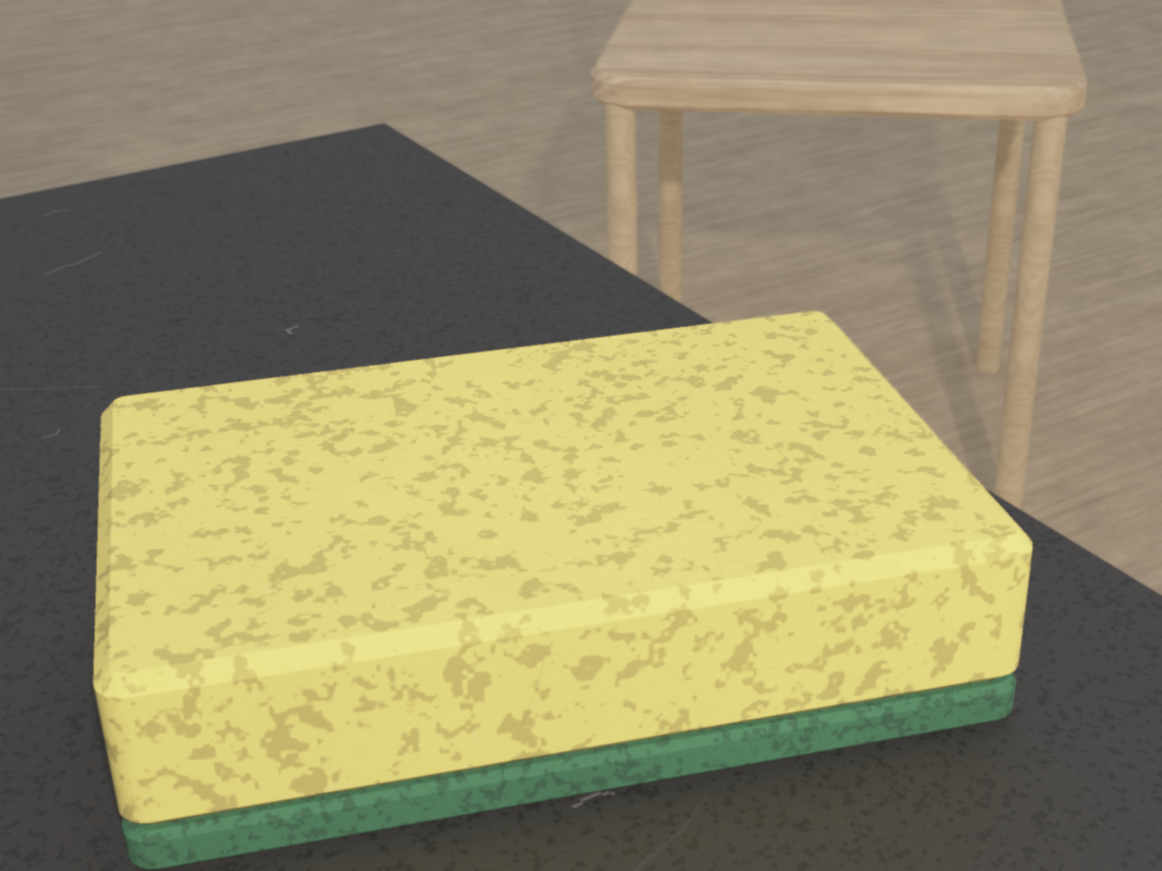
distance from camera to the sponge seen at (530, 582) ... 199 mm
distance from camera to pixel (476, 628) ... 192 mm
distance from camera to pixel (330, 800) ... 198 mm
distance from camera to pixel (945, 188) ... 2536 mm
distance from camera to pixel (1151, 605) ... 240 mm
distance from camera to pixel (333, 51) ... 3289 mm
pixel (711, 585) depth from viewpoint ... 198 mm
